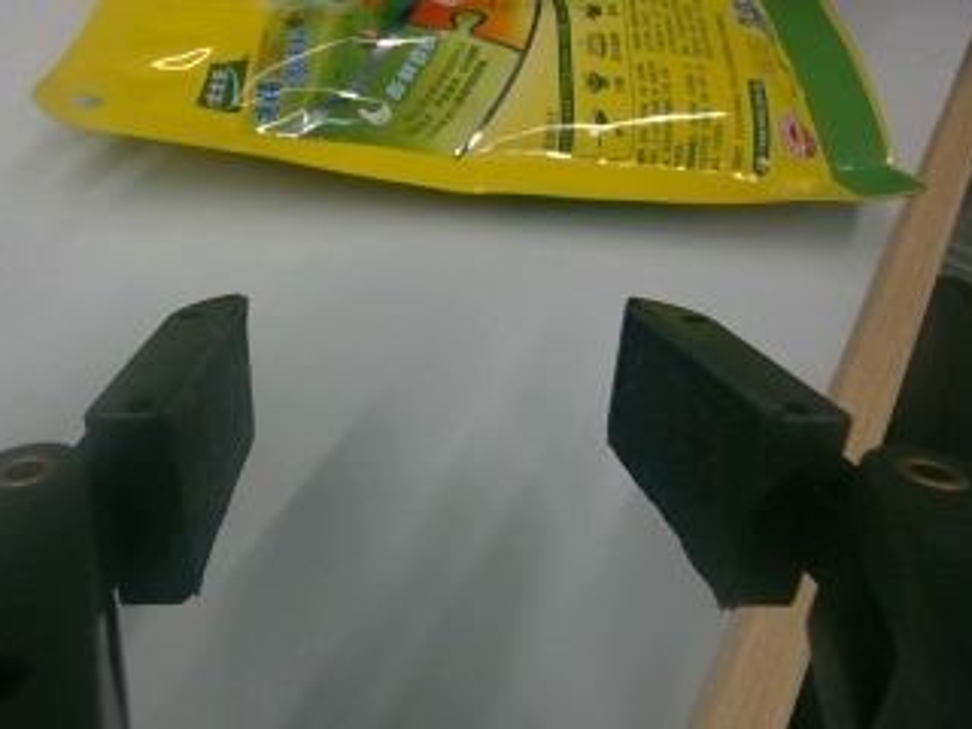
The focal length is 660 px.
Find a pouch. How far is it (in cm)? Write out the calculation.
Pixel: (475, 92)
Opposite edges: (37, 101), (876, 101)
Apparent size = 876 - 37 = 839 px
Real size ≈ 21.0 cm
Distance from the camera = focal length * real size / apparent size = 660 * 21.0 / 839 = 16.5 cm
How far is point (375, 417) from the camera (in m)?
0.132
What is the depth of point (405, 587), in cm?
11.5
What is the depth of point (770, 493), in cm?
7.4
